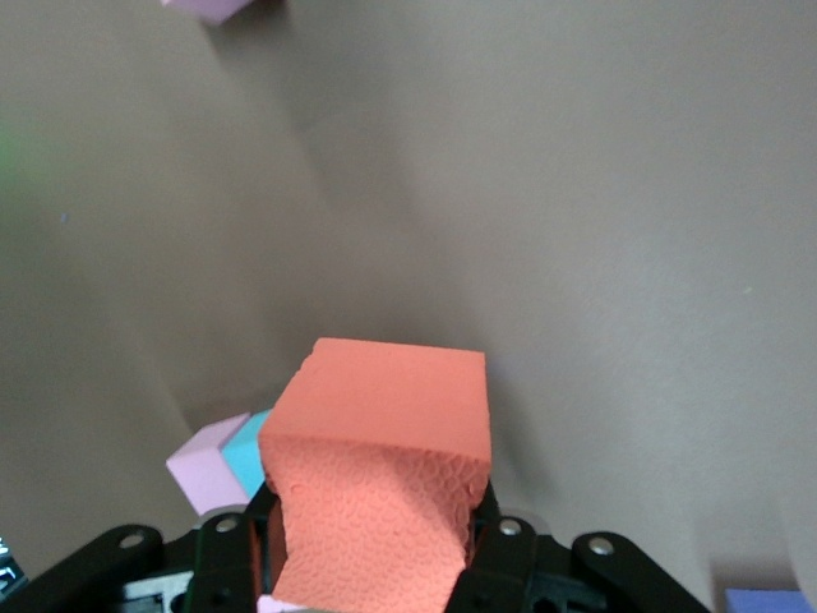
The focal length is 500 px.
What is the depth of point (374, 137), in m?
0.367
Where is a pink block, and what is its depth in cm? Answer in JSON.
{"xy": [199, 469], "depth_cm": 43.6}
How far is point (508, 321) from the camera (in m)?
0.394
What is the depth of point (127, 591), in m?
0.100
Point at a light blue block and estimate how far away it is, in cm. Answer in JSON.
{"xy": [243, 456], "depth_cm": 42.2}
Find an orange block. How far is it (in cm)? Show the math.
Position in the image: (375, 434)
Endpoints: (266, 475), (488, 475)
Span in pixels = 488 − 266 = 222 px
Physical span ≈ 6.0 cm
Depth = focal length × physical span / span in pixels = 500 × 6.0 / 222 = 13.5 cm
